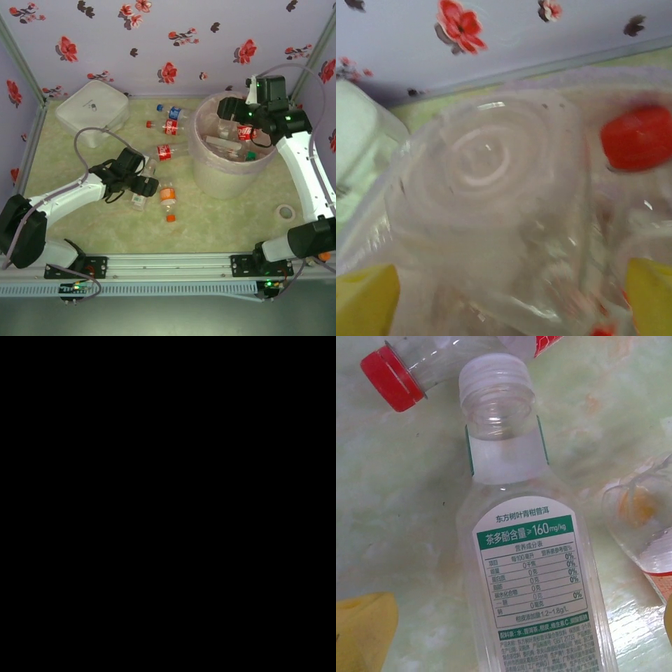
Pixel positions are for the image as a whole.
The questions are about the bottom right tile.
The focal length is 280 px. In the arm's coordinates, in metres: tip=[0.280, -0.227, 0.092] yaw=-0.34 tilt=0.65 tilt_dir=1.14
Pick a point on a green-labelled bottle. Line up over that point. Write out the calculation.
Green-labelled bottle: pixel (527, 545)
Spot straight below the gripper: (527, 583)
Error right in the picture ≈ -0.001 m
Error up in the picture ≈ 0.015 m
Picture right, in the arm's axes = (cos(yaw), sin(yaw)) = (cos(-0.34), sin(-0.34)) = (0.943, -0.333)
Picture up, in the arm's axes = (-sin(yaw), cos(yaw)) = (0.333, 0.943)
Move = error right × picture right + error up × picture up = -0.001 × (0.943, -0.333) + 0.015 × (0.333, 0.943) = (0.004, 0.014) m
New position = tip + move = (0.280, -0.227) + (0.004, 0.014) = (0.284, -0.213) m
Length of the move = √(0.004² + 0.014²) = 0.015 m
Already lined up (within 0.02 m)? 0.015 < 0.02, so yes
